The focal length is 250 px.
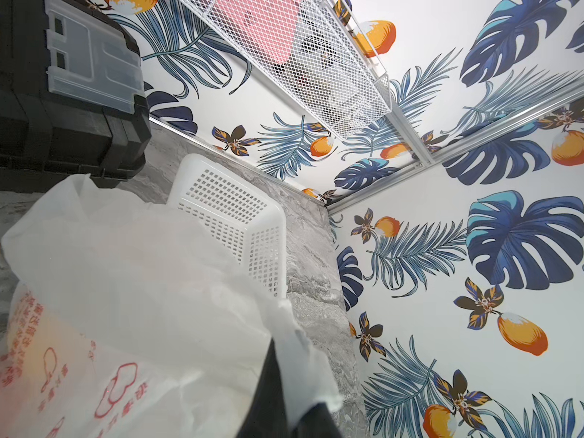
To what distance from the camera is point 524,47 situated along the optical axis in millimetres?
495

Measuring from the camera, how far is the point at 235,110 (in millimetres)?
566

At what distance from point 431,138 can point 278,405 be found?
0.848m

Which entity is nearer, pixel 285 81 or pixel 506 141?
pixel 285 81

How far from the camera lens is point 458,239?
2.382ft

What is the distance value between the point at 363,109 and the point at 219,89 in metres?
0.305

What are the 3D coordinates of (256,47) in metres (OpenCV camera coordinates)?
(-0.047, -0.212, 0.312)

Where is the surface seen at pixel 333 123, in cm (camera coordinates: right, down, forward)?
(7.6, -16.7, 44.7)

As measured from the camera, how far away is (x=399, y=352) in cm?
77.5

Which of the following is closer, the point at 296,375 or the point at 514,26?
the point at 296,375

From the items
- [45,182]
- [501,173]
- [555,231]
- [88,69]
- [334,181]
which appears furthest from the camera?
[334,181]

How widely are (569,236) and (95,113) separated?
0.928 metres

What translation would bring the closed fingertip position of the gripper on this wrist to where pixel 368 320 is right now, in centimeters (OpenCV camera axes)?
(26.2, 27.8, 76.7)

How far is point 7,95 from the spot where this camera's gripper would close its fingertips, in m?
0.327

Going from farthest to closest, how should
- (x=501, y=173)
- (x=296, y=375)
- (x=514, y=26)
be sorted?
1. (x=501, y=173)
2. (x=514, y=26)
3. (x=296, y=375)

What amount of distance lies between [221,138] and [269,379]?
2.103 ft

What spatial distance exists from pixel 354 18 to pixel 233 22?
9.20 inches

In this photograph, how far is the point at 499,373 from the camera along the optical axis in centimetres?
61.1

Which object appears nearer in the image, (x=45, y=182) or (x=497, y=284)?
(x=45, y=182)

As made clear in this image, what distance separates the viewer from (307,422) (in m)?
0.059

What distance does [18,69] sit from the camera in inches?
8.95

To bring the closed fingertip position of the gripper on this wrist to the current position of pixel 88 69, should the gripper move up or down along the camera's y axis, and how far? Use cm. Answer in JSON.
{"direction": "up", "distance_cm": 20.8}

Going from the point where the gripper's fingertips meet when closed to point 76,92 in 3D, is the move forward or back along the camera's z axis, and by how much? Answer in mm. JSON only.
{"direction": "forward", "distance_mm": 161}

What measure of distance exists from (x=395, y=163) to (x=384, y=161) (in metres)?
0.051

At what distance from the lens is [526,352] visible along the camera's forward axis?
1.924ft

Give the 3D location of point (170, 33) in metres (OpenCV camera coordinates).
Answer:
(-0.209, -0.299, 0.404)

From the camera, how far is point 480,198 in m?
0.708
